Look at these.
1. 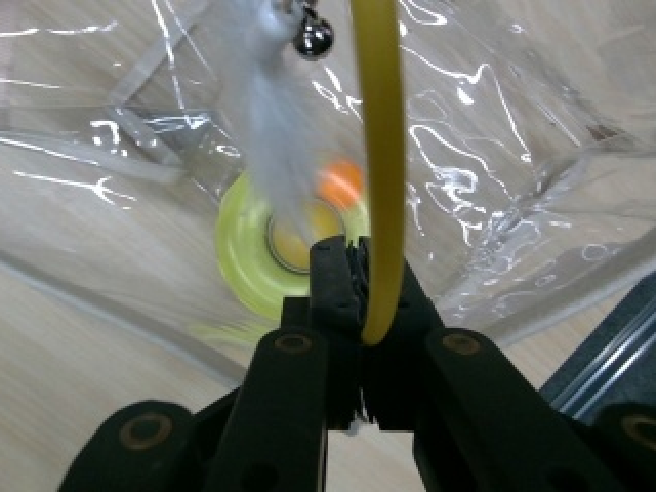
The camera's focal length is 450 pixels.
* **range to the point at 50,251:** 0.27 meters
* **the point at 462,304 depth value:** 0.31 meters
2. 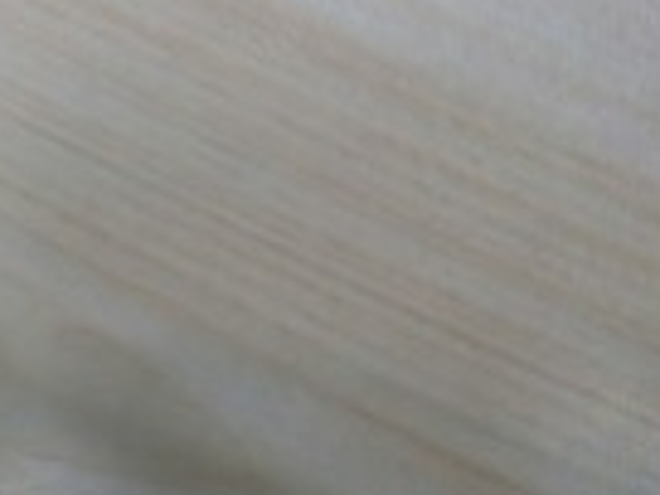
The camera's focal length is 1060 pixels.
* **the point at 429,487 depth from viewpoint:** 0.12 meters
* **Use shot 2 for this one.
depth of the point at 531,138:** 0.12 meters
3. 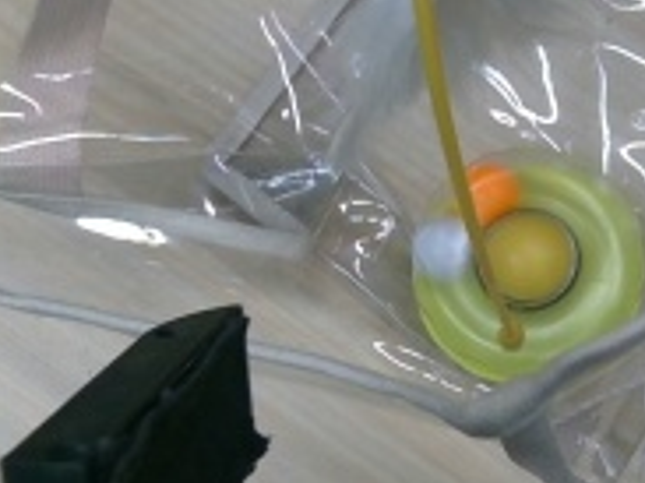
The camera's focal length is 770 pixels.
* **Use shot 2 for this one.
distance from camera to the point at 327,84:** 0.12 meters
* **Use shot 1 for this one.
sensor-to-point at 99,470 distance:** 0.05 meters
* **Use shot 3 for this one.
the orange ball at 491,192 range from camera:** 0.30 meters
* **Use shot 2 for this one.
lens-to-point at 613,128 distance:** 0.12 meters
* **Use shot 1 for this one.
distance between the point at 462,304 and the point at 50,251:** 0.27 meters
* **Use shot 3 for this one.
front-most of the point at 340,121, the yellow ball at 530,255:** the yellow ball at 530,255
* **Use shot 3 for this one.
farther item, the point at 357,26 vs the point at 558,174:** the point at 357,26
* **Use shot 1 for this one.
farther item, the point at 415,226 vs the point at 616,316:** the point at 616,316
